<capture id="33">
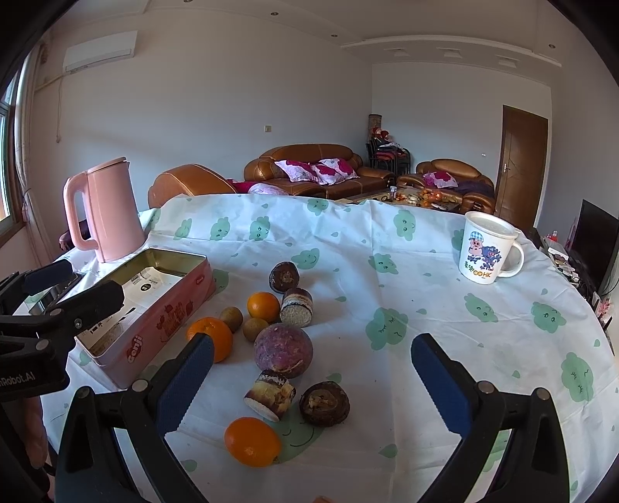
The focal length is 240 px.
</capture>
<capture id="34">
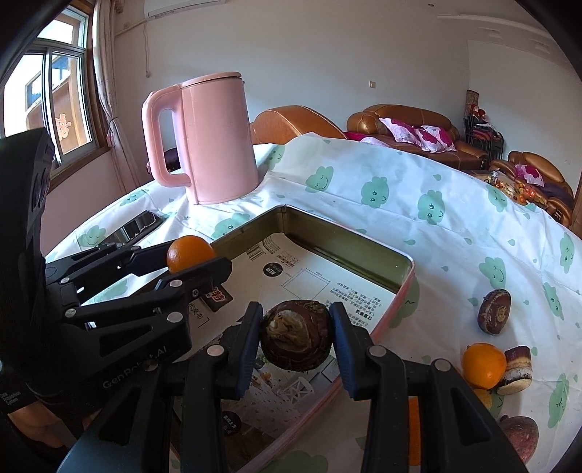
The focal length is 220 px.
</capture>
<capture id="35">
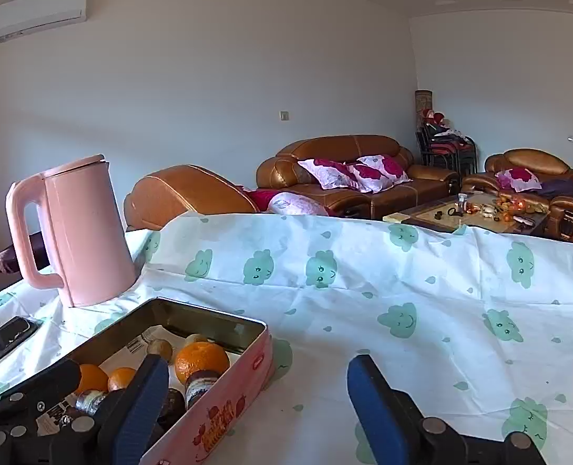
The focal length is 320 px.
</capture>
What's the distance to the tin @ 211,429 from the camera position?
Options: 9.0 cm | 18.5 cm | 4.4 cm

18.5 cm

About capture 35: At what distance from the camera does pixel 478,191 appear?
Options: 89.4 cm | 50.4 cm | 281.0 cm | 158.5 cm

281.0 cm

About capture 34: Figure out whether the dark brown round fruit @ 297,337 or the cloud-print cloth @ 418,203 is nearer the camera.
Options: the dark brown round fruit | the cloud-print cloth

the dark brown round fruit

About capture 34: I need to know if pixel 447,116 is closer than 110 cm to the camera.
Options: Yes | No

No

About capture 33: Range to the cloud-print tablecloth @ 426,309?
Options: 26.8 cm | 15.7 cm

26.8 cm

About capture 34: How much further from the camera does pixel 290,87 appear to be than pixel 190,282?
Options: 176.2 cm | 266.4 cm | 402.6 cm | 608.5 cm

176.2 cm

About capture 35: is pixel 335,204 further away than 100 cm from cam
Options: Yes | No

Yes

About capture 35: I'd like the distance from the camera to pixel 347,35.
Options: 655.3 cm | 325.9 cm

325.9 cm

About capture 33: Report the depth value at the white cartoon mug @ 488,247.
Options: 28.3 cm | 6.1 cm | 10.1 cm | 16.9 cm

28.3 cm

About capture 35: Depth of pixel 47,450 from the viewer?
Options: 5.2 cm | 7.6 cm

5.2 cm

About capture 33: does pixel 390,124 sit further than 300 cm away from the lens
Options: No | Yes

Yes

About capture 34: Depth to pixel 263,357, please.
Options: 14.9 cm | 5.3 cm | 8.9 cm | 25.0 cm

14.9 cm

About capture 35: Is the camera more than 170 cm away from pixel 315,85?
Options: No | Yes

Yes

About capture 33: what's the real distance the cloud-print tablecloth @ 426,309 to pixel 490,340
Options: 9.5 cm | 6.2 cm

9.5 cm

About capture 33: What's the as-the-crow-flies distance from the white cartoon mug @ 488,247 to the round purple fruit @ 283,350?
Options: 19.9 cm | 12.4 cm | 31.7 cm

31.7 cm

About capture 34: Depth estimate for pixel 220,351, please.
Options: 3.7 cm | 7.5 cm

7.5 cm

